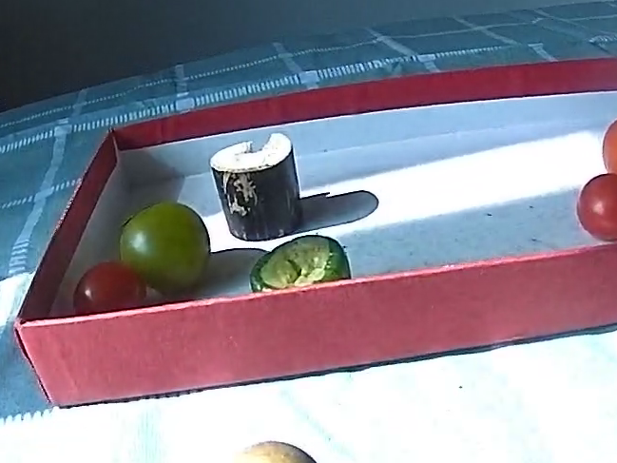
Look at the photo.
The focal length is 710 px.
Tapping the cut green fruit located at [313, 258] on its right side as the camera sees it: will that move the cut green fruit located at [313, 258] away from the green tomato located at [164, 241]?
no
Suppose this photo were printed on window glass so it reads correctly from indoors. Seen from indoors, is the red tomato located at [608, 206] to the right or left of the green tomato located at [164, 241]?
right
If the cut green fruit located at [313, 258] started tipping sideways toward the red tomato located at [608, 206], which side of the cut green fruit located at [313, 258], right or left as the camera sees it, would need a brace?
right
